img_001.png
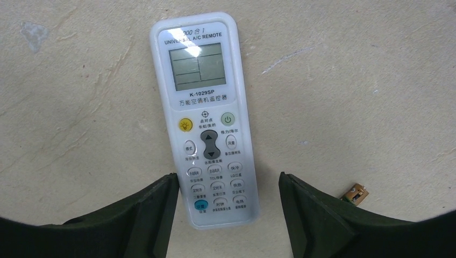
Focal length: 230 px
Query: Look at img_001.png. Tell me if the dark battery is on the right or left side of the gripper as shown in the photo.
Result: right
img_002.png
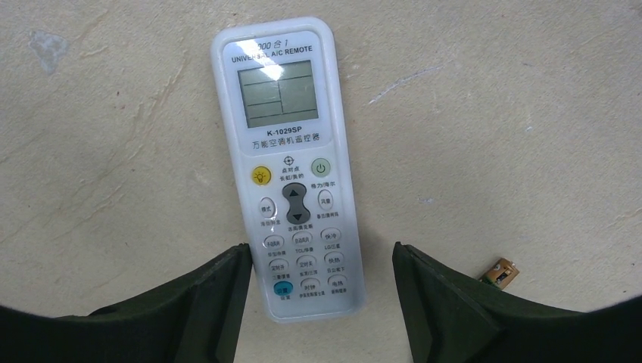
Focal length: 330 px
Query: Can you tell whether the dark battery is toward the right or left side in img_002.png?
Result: right
